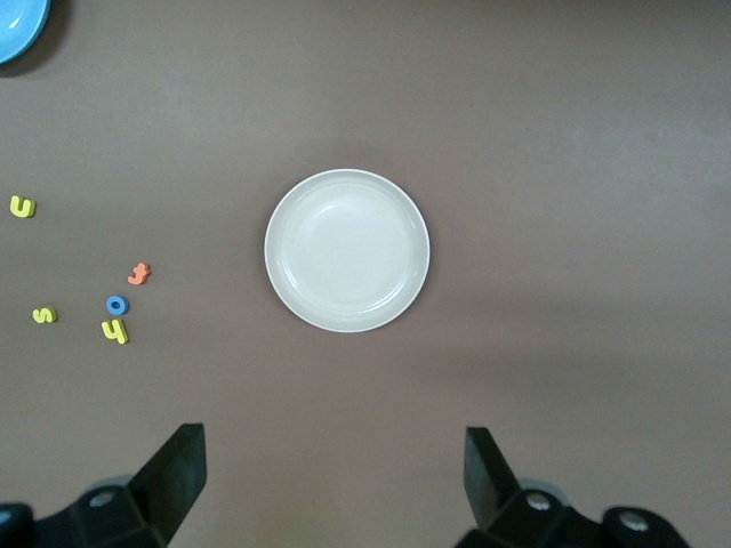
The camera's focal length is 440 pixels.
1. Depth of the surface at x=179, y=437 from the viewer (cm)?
Approximately 13.5cm.
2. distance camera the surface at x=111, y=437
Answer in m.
Approximately 0.618m.
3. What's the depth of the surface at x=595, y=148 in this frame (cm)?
Approximately 53.1cm.
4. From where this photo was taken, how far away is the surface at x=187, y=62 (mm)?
Approximately 524mm.
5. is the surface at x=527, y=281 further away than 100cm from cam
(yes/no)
No.
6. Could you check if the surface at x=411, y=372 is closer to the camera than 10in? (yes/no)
No.
